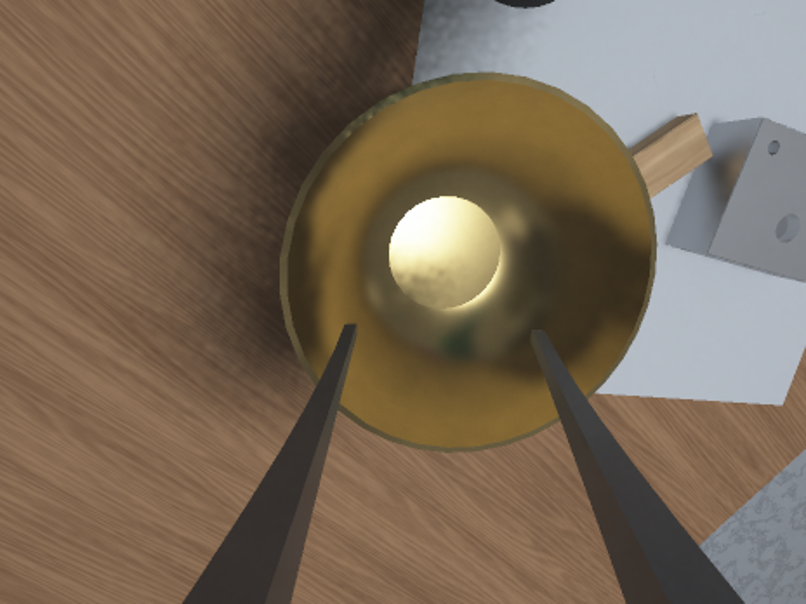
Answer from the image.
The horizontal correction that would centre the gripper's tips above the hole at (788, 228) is 9.3 inches.
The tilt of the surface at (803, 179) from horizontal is 0°.
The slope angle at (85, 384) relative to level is 0°.
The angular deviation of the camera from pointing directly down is 20°.
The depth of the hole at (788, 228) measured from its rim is 0.3 inches.
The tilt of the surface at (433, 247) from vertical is 90°.
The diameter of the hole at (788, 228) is 0.7 inches.
